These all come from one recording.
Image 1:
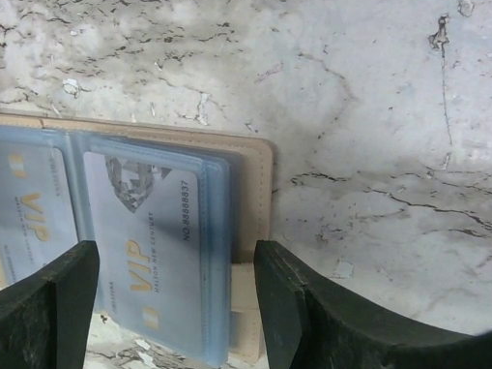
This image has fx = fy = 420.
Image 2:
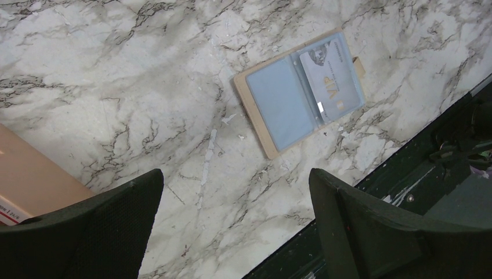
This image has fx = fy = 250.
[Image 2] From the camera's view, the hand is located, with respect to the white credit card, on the left.
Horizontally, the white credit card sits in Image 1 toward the left.
